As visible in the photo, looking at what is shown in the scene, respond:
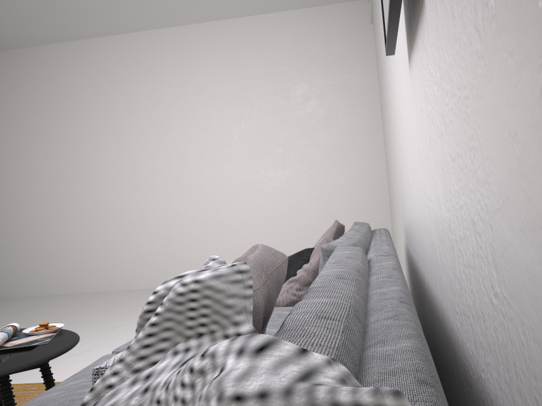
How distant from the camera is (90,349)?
404 cm

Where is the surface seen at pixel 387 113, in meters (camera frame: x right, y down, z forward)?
(0.92, -0.71, 4.38)

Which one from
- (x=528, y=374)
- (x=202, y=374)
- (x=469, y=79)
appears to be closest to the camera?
(x=202, y=374)

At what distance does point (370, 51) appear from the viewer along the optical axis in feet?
21.4

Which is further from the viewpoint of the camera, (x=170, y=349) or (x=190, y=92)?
(x=190, y=92)

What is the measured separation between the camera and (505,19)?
530 millimetres

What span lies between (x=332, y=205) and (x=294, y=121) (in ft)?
3.59

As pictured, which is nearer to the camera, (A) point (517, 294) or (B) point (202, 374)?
(B) point (202, 374)

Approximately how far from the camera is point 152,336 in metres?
0.70

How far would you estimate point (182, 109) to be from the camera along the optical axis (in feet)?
22.8

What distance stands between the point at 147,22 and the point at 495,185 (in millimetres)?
6682

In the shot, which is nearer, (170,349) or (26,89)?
(170,349)

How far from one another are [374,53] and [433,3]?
5.71 meters

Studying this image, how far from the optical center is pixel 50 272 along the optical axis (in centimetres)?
732

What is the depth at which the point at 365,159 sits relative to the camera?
21.5 feet

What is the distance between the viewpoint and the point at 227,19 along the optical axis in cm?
684

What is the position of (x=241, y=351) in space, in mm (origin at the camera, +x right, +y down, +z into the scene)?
(-27, 136, 514)

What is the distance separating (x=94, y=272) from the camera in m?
7.21

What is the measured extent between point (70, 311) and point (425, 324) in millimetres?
4610

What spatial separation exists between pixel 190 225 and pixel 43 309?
6.19 feet

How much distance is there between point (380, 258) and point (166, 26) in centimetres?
590

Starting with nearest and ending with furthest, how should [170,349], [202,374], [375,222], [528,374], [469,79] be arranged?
[202,374], [528,374], [170,349], [469,79], [375,222]

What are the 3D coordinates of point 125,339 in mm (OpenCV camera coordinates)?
(-1088, 1026, 4261)
